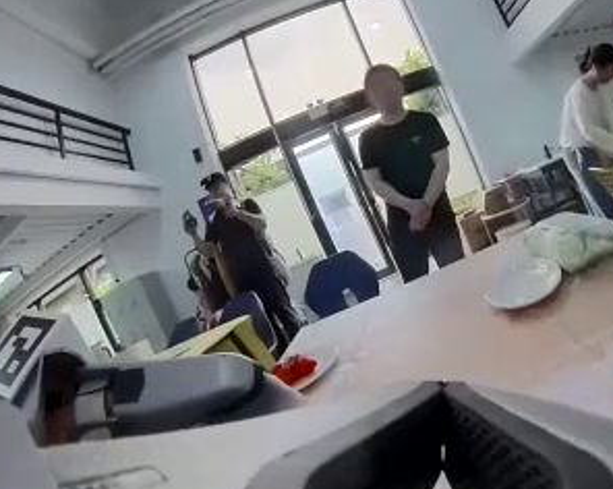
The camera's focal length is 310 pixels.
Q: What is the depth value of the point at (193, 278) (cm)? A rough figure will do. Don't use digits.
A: four hundred fifty-four centimetres
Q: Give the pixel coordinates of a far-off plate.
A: (322, 367)
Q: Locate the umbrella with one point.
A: no umbrella visible
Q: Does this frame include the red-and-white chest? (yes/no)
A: no
